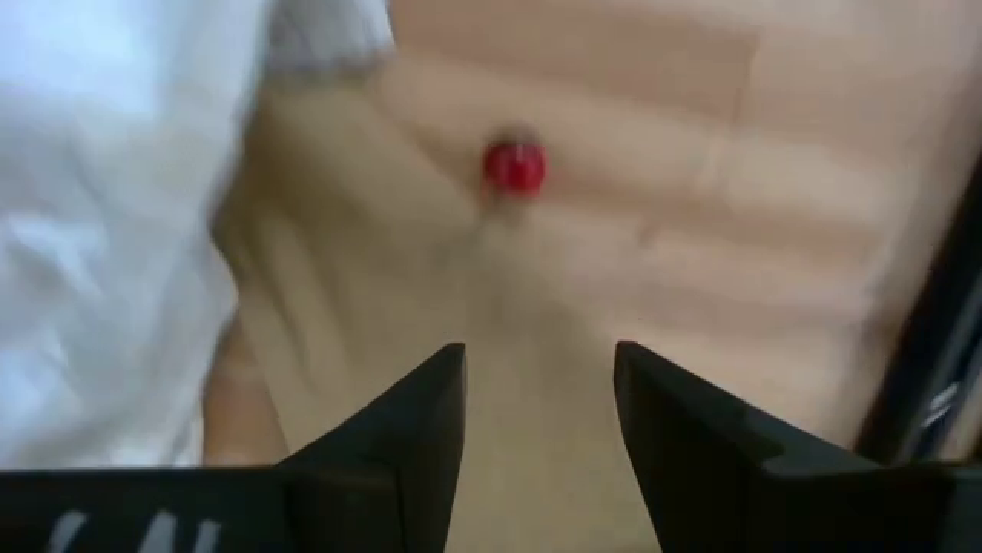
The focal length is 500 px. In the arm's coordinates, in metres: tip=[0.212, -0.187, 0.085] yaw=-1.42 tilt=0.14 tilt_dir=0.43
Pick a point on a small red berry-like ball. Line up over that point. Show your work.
Small red berry-like ball: pixel (513, 154)
Spot straight below the gripper: (536, 271)
Offset right in the image ≈ -0.010 m
Offset up in the image ≈ 0.045 m
Image right, in the arm's axes = (cos(yaw), sin(yaw)) = (cos(-1.42), sin(-1.42)) = (0.150, -0.989)
Image up, in the arm's axes = (-sin(yaw), cos(yaw)) = (0.989, 0.150)
Move = offset right × image right + offset up × image up = -0.010 × (0.150, -0.989) + 0.045 × (0.989, 0.150) = (0.043, 0.017) m
Goal = tip + move = (0.212, -0.187) + (0.043, 0.017) = (0.255, -0.170) m
Distance to move = √(0.043² + 0.017²) = 0.046 m
Lined up already (within 0.02 m)? 0.046 ≥ 0.02, so no
